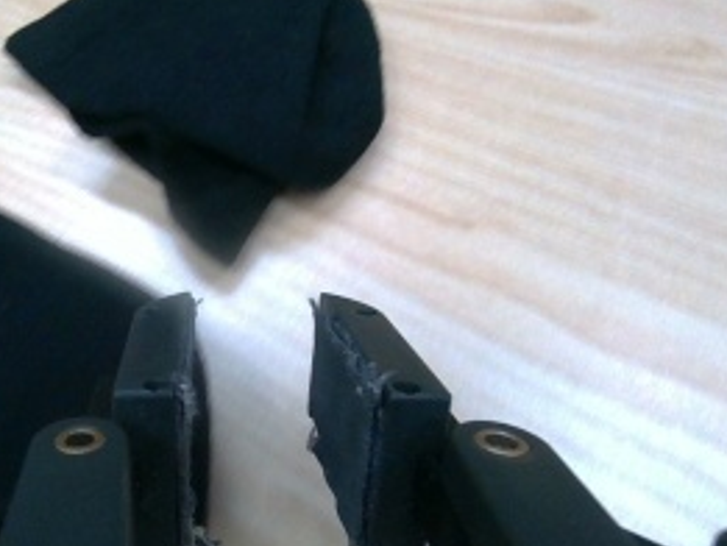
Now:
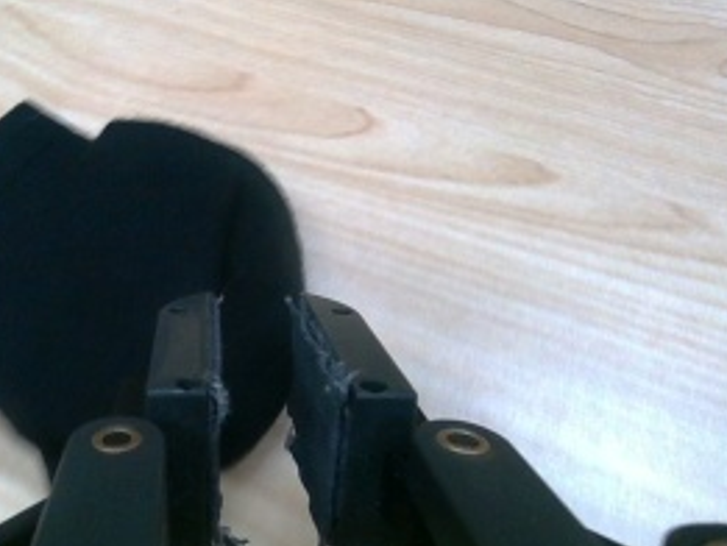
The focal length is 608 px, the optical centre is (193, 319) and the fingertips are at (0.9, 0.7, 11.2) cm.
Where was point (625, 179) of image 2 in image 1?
[655, 20]
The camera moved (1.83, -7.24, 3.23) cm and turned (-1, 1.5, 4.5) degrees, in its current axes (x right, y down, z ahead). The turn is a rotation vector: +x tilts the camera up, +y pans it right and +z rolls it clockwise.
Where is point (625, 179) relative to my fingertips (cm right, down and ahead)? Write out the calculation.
Match in image 1: (655, 20)
Lens distortion: small
With the camera's turn undone = (655, 20) rotated by (1, -1.5, -4.5) degrees = (610, -22)
Shift in y = -22 - 179 = -201 px
Pixels from centre = -22 - 319 = -341 px
Depth = (focal length · move down - pixels from centre · move ahead) / shift = (608 · (-7.24) - (-341) · 3.23) / (-201) = (-4401.92 - (-1101.43)) / (-201) = -3300.49 / (-201) = 16.4 cm
Right of the camera = (x - centre x) · depth / focal length = (625 - 193) · 16.4 / 608 = 11.7 cm
Down from the camera = (y - centre y) · depth / focal length = (179 - 319) · 16.4 / 608 = -3.8 cm
Offset = (right, down, depth) - fingertips = (11.7, -3.8, 16.4) - (0.9, 0.7, 11.2) = (10.8, -4.5, 5.2) cm
Would closing now pinch that exact spot? no
